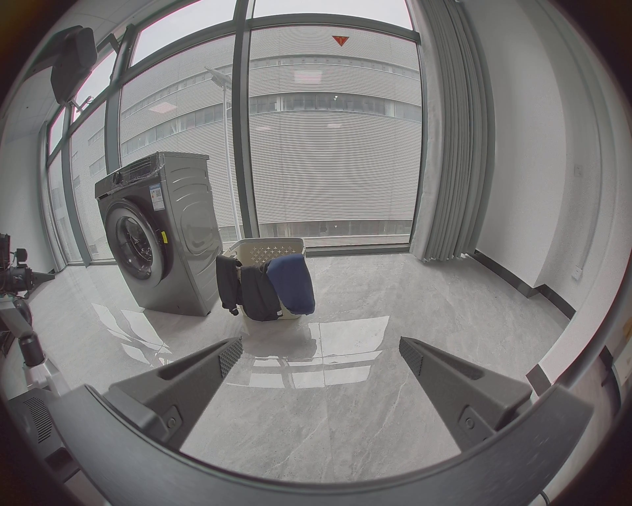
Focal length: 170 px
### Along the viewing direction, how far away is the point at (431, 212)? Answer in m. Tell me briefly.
Estimated at 1.129 metres.

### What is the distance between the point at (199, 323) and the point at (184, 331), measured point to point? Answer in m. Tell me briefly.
Roughly 0.089 metres.

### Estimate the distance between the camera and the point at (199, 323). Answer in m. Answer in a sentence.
I'd say 0.763 metres.

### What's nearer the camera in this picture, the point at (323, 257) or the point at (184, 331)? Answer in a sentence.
The point at (184, 331) is closer.

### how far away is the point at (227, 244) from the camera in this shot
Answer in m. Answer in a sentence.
The camera is 1.429 metres from the point at (227, 244).

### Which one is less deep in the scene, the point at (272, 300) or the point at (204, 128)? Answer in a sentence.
Pretty sure it's the point at (272, 300).

